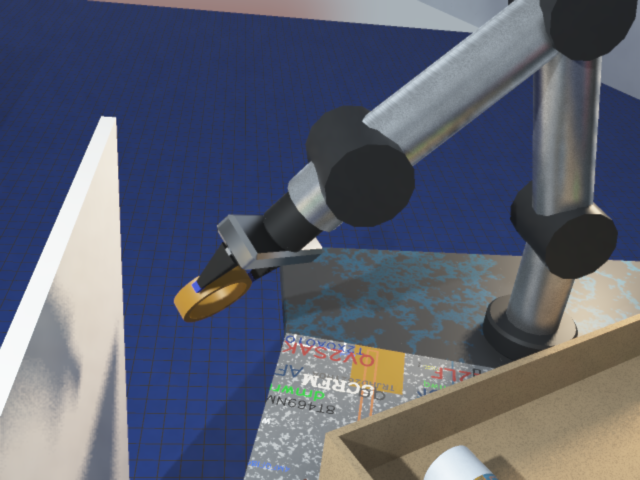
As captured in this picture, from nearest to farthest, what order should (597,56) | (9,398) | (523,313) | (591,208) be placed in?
(9,398) → (597,56) → (591,208) → (523,313)

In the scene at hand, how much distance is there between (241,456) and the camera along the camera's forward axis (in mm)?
1681

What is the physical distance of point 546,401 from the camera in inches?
35.82

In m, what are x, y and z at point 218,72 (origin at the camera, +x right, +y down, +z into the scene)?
(-0.529, -0.873, 3.887)

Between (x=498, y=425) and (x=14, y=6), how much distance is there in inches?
177.40

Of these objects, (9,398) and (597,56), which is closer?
(9,398)

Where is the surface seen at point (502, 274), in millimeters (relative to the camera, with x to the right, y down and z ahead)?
(284, 54, 1162)

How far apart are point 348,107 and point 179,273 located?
61.78 inches

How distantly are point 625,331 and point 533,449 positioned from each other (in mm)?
221

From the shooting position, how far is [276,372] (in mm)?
908

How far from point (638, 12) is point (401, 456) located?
404.1 centimetres

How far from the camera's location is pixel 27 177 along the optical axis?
269.5 centimetres

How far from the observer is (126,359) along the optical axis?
1.917m

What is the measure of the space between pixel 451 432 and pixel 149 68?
3.343 metres

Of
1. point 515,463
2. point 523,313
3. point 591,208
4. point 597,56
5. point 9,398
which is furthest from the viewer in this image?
point 523,313

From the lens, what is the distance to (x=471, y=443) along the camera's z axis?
32.91 inches

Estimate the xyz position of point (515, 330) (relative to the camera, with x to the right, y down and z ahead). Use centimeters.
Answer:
(25.7, 11.9, 97.9)

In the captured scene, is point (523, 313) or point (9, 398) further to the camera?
point (523, 313)

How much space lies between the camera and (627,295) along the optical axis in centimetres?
114.8

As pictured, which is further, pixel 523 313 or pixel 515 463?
pixel 523 313

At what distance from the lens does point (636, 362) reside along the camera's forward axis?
99.6 centimetres

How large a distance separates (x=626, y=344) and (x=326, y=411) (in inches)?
16.21

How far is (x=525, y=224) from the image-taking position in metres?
0.927
